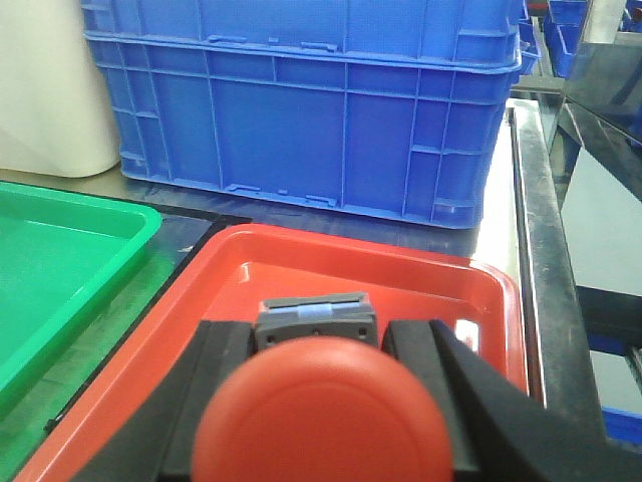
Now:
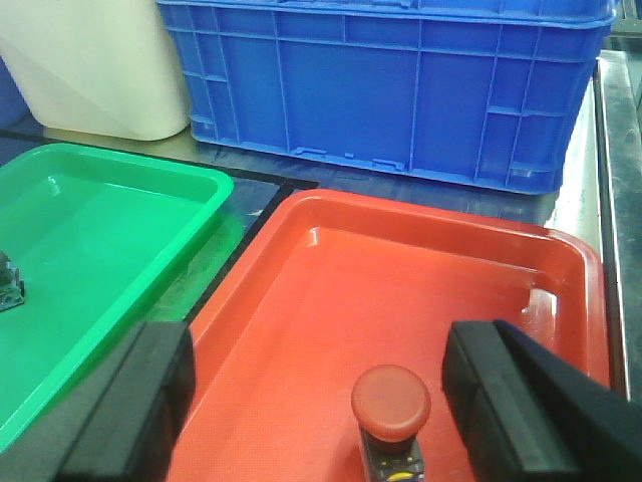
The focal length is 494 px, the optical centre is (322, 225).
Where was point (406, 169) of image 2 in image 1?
[338, 205]
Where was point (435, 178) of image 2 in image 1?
[366, 213]
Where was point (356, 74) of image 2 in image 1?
[287, 113]
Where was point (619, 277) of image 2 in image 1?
[535, 304]
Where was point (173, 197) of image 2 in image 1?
[97, 234]
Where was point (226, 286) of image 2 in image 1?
[148, 323]
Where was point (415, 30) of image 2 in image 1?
[341, 72]
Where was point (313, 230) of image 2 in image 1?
[244, 265]
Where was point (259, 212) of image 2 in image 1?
[189, 248]
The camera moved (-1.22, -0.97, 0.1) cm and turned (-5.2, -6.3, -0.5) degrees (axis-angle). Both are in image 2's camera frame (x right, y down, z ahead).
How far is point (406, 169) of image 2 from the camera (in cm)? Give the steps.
Match in image 1: (338, 205)
Lens distortion: small
Without the rotation = (338, 205) rotated by (5.2, 6.3, 0.5) degrees = (394, 160)
Disparity in x = 394 - 406 = -12 px
Pixels from centre = 394 - 322 = 72 px
Depth = (focal length * move right - pixels from centre * move ahead) / disparity = (494 * (-1.22) - 72 * 0.1) / (-12) = (-602.68 - 7.2) / (-12) = -609.88 / (-12) = 50.8 cm
